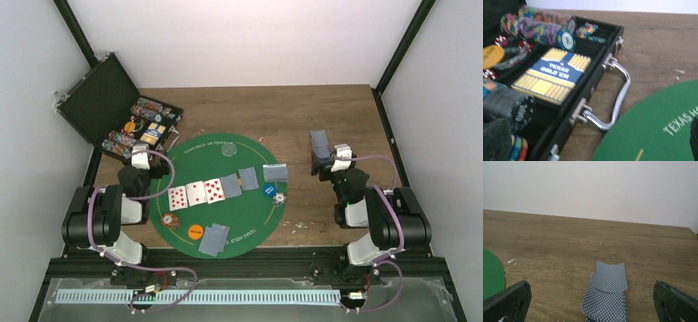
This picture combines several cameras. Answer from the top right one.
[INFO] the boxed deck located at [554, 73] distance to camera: 0.244m
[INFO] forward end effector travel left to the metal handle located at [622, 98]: 0.125m
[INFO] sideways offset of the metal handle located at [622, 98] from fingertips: right by 0.028m
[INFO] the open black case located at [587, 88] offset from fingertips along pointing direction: 0.112m
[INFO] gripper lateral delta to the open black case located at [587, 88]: left by 0.013m
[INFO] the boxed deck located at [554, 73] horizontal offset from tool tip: left by 0.058m
